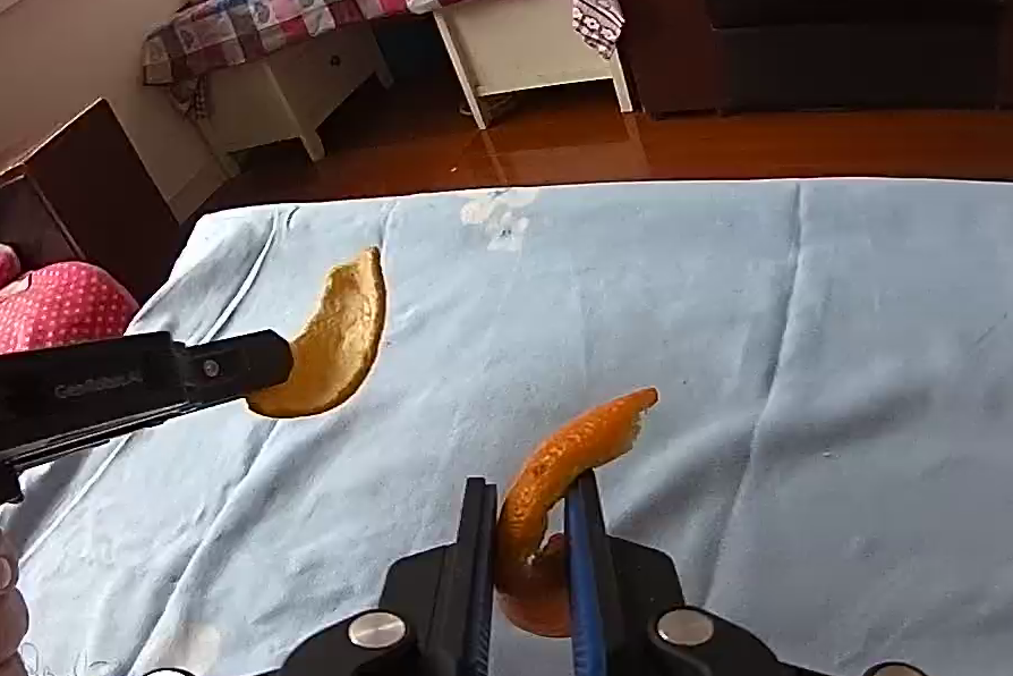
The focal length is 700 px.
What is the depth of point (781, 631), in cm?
16.6
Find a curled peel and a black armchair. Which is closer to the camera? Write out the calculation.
Curled peel: at (331, 353), depth: about 23.3 cm
Black armchair: at (897, 15), depth: about 101.8 cm
Depths: 23.3 < 101.8
Closer to the camera: curled peel
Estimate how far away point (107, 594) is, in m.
0.247
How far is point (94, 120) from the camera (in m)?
0.879
